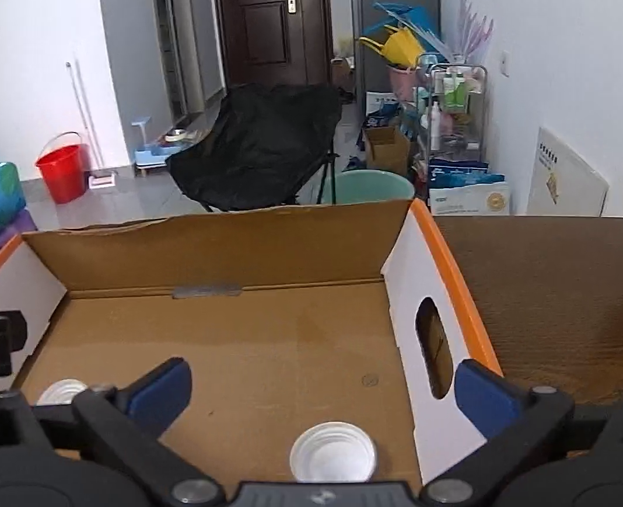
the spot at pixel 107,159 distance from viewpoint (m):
2.57
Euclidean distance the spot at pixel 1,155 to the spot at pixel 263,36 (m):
2.79
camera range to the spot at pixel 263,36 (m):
4.08
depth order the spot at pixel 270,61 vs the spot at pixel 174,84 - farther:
spot at pixel 270,61
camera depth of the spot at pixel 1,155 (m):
2.55
